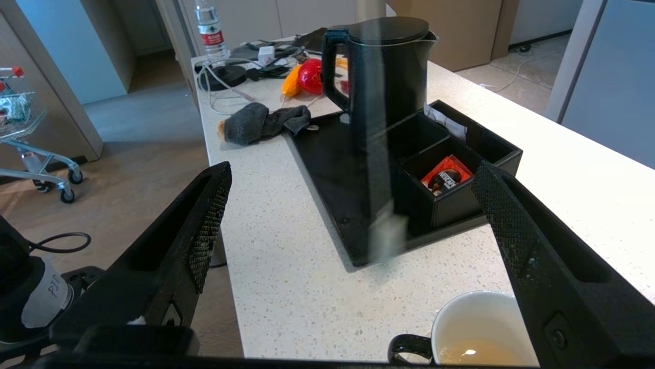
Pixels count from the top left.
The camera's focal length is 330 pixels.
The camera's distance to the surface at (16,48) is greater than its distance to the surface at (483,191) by 1695 millimetres.
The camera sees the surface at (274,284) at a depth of 390 millimetres.
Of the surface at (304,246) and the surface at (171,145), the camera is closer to the surface at (304,246).
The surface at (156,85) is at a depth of 3446 millimetres.
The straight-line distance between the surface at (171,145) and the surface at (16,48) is 945 millimetres.
